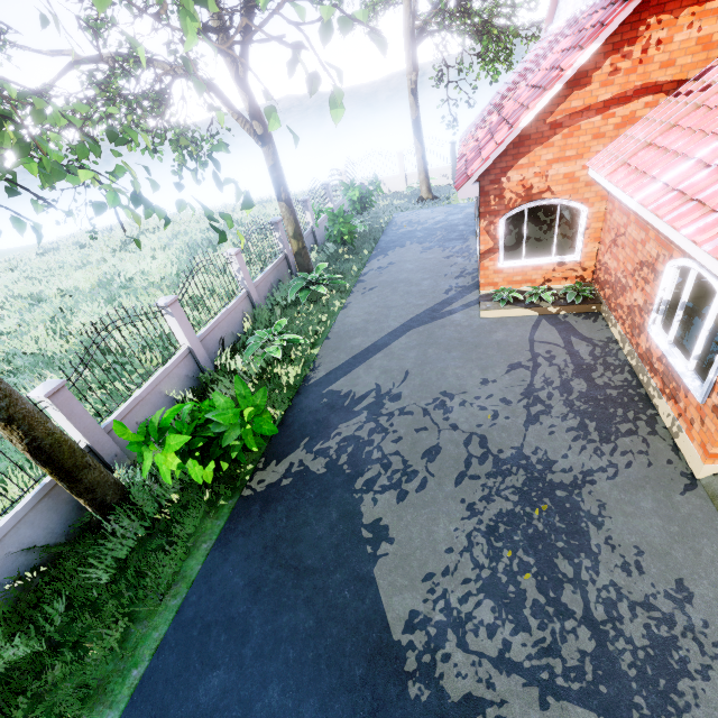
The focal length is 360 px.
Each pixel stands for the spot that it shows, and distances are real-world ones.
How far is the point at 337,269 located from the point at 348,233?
72.9 inches

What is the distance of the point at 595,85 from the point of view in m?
7.42

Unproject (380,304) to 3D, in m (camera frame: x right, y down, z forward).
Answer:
(0.73, -1.81, 11.95)

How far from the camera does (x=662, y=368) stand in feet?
20.5

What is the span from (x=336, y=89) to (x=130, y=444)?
19.6ft

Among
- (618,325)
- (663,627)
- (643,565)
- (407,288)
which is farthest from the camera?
(407,288)

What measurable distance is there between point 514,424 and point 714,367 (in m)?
2.94

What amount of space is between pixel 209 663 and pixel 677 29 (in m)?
13.0

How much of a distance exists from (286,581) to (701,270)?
294 inches

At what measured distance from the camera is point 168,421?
5848mm

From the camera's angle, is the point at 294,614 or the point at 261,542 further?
the point at 261,542

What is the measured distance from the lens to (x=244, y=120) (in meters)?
11.0

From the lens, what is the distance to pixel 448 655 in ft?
14.0

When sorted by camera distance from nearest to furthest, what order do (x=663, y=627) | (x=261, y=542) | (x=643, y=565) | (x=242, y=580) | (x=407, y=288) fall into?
(x=663, y=627) → (x=643, y=565) → (x=242, y=580) → (x=261, y=542) → (x=407, y=288)

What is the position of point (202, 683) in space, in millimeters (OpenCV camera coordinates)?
(-1975, 4099, 4531)

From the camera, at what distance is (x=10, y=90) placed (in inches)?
82.9

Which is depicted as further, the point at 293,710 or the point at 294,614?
the point at 294,614

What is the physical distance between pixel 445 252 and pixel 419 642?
42.6 ft

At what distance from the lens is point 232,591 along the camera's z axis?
5375mm

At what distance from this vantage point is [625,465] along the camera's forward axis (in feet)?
18.9

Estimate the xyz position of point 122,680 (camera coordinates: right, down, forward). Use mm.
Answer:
(-3143, 4277, 4777)

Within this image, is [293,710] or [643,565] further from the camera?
[643,565]

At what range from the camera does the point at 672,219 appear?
4.82m
